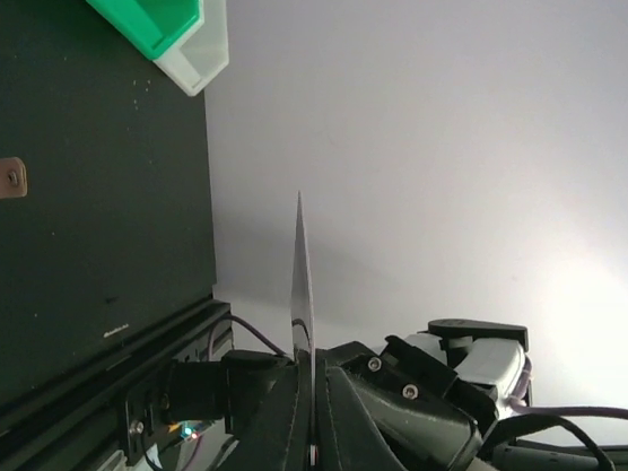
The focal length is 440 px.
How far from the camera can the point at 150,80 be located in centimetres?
50.8

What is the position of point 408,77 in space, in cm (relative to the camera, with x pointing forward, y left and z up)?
(76.5, -16.3, 27.3)

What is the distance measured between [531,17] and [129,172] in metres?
0.694

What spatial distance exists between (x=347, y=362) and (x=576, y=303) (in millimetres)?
719

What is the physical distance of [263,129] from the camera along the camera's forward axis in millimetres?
783

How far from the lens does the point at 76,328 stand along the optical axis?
0.342 m

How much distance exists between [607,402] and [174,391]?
0.740 m

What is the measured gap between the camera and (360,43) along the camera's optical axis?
77.0 centimetres

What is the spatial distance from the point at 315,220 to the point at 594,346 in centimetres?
52.9

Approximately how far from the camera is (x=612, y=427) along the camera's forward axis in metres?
0.758

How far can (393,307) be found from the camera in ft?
2.575

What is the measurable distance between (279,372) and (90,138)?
276 millimetres

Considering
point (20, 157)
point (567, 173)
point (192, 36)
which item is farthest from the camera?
point (567, 173)

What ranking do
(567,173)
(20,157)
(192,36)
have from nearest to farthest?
(20,157) < (192,36) < (567,173)

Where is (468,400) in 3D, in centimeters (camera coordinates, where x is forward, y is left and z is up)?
(20.7, -7.2, -7.7)

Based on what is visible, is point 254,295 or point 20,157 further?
point 254,295

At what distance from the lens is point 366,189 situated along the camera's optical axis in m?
0.777

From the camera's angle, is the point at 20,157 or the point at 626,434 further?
the point at 626,434

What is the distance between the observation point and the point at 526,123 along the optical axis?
29.39 inches

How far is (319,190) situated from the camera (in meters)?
0.782

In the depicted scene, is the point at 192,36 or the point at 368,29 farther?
the point at 368,29

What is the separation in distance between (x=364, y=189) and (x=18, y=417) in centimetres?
60.2

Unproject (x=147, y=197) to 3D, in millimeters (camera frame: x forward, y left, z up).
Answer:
(485, 183, 42)
